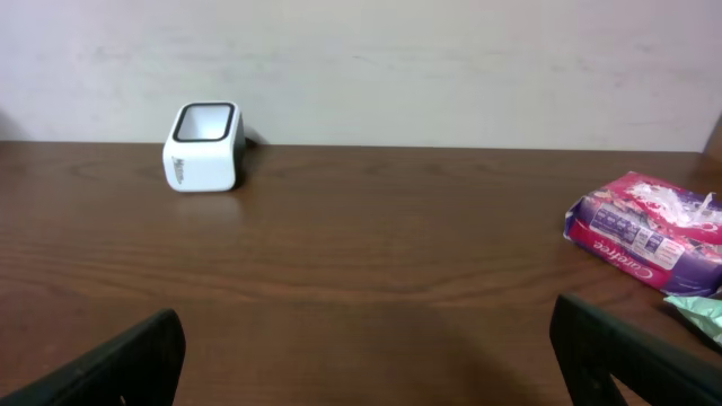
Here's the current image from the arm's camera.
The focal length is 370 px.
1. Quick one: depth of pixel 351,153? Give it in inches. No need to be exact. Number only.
23
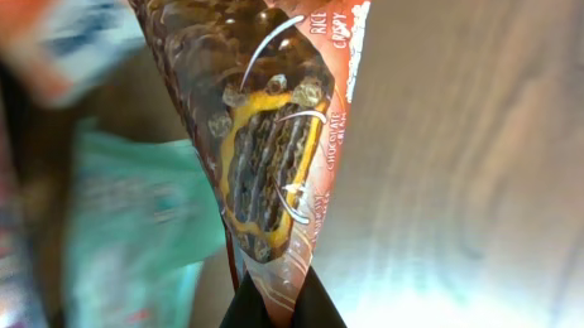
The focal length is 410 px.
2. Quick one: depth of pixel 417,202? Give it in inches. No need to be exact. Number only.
8
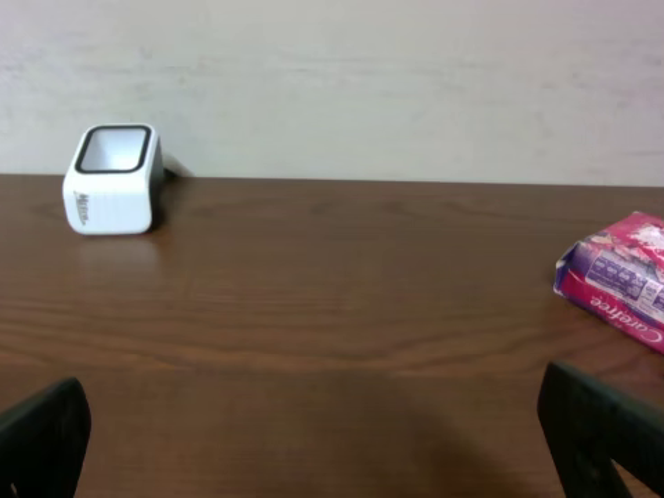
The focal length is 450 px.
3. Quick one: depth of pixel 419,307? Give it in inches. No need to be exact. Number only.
15
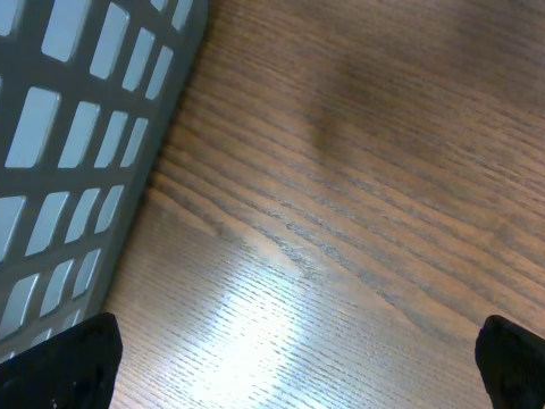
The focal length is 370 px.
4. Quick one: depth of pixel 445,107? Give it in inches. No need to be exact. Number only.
8
